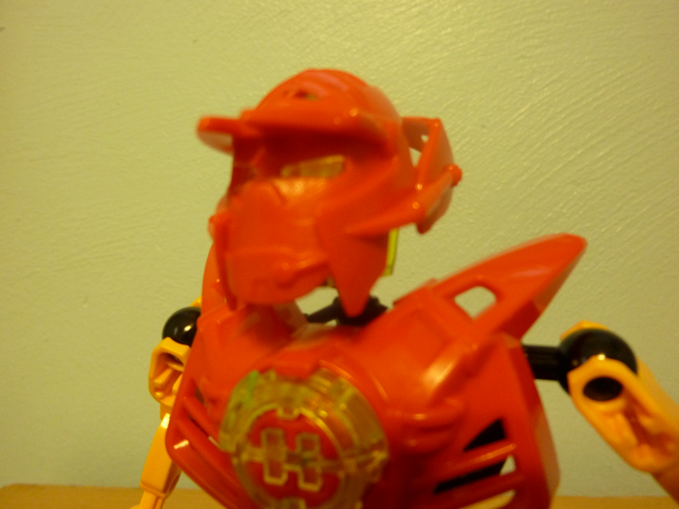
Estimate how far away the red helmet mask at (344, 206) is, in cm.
6.9
